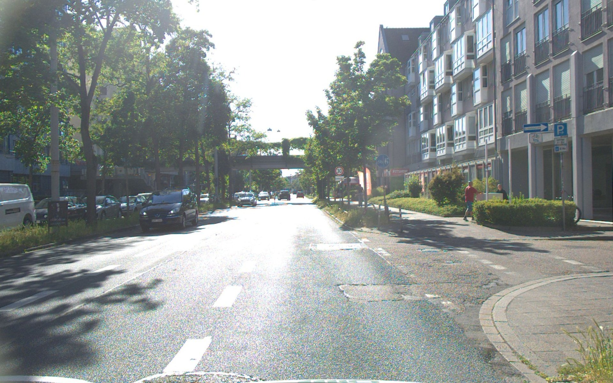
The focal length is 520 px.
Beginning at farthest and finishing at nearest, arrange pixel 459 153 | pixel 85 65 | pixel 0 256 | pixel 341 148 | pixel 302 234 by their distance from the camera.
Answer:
pixel 459 153 → pixel 341 148 → pixel 85 65 → pixel 302 234 → pixel 0 256

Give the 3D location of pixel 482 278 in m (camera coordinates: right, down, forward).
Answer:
(2.88, 1.45, 8.68)

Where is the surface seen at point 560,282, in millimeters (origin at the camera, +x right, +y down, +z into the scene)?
(4038, 1456, 8358)

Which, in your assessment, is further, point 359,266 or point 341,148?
point 341,148

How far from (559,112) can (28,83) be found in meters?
21.0

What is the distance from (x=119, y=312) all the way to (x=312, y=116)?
78.4 ft

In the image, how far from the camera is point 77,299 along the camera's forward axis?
721cm

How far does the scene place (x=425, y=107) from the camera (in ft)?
172

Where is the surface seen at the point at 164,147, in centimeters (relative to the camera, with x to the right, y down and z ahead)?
(-1080, -287, 3778)

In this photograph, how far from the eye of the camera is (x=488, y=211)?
1893 cm

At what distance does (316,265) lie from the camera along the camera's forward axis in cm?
1032

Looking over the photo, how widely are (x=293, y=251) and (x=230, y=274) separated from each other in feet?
11.6

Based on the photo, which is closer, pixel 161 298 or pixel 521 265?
pixel 161 298

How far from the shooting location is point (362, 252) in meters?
12.2

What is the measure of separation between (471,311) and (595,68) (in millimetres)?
17256

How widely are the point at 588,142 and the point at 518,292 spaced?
20916mm

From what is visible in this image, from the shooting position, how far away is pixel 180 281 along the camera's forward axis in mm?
8507

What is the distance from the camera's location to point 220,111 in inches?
1536

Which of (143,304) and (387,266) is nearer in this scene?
(143,304)

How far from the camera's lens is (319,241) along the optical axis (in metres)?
15.1

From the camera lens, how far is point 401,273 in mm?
9145

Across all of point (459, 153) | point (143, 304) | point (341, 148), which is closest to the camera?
point (143, 304)

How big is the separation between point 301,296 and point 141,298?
2.25 meters
